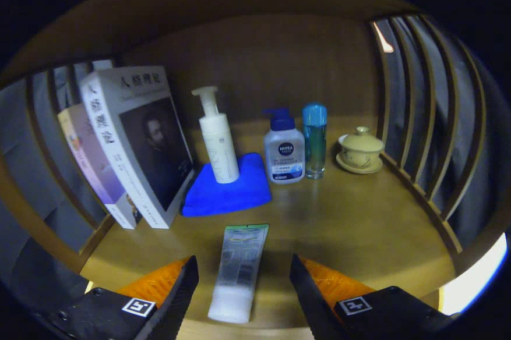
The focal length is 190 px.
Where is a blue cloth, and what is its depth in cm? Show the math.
Position in the image: (212, 197)
Edges: (186, 196), (265, 176)
Apparent size = sqrt((265 - 186)^2 + (196 - 176)^2) = 81 px
Real size: about 13.0 cm
Distance from the camera = focal length * real size / apparent size = 190 * 13.0 / 81 = 30.5 cm
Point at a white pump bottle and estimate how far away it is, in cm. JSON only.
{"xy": [215, 126], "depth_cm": 26.1}
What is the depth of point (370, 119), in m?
0.310
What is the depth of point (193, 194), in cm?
28.9
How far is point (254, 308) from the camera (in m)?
0.149
